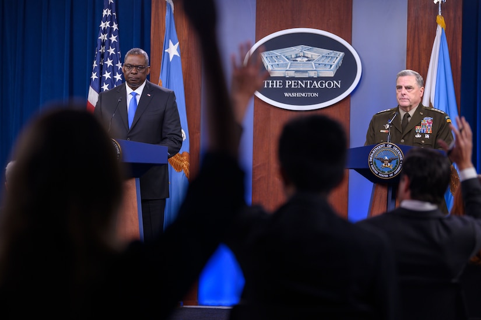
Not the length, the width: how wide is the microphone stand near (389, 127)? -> It's about 0.02 m across.
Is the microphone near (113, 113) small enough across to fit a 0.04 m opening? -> Yes
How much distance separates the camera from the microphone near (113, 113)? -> It's roughly 4.77 m from the lens.
